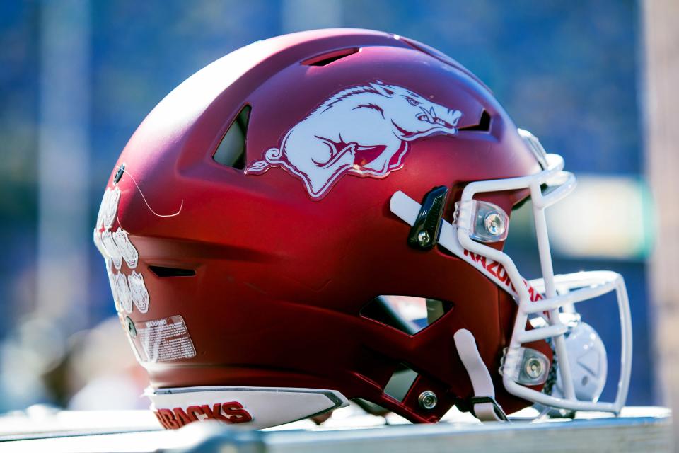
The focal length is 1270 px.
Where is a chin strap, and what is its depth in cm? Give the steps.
Position in the image: (478, 379)
Opposite edges: (460, 329), (494, 421)
Size in pixels = √((494 − 460)² + (421 − 329)²) = 98 px
Actual size ≈ 6.1 cm
Depth = focal length × actual size ÷ size in pixels = 1270 × 6.1 ÷ 98 = 79.1 cm
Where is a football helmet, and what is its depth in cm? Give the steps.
Position in the image: (344, 241)
Opposite edges: (107, 186), (629, 313)
Size in pixels = √((629 − 107)² + (313 − 186)²) = 537 px
Actual size ≈ 33.7 cm
Depth = focal length × actual size ÷ size in pixels = 1270 × 33.7 ÷ 537 = 79.7 cm
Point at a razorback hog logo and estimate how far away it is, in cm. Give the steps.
Position in the image: (356, 134)
Opposite edges: (247, 173), (460, 111)
Size in pixels = √((460 − 247)² + (173 − 111)²) = 222 px
Actual size ≈ 13.8 cm
Depth = focal length × actual size ÷ size in pixels = 1270 × 13.8 ÷ 222 = 78.9 cm
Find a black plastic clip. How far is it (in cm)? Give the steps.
Position in the image: (428, 219)
Opposite edges: (419, 248), (440, 185)
Size in pixels = √((440 − 419)² + (248 − 185)²) = 66 px
Actual size ≈ 4.1 cm
Depth = focal length × actual size ÷ size in pixels = 1270 × 4.1 ÷ 66 = 78.9 cm
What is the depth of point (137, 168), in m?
0.81
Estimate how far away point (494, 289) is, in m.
0.81
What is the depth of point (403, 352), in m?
0.79
